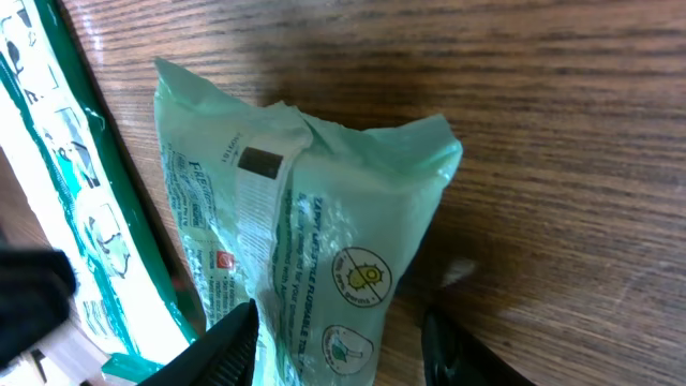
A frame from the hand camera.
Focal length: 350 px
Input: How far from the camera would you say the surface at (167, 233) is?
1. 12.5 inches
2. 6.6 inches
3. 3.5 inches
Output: 2.
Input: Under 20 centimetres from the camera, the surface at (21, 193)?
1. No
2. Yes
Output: 1.
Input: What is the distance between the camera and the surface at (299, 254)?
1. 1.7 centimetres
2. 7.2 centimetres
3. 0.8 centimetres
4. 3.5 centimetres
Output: 2.
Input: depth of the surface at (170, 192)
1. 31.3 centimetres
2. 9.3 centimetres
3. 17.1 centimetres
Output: 2.
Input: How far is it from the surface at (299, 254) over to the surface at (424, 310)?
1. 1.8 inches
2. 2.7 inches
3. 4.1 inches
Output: 1.
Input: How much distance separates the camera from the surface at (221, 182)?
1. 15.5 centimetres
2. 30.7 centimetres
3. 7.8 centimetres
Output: 3.
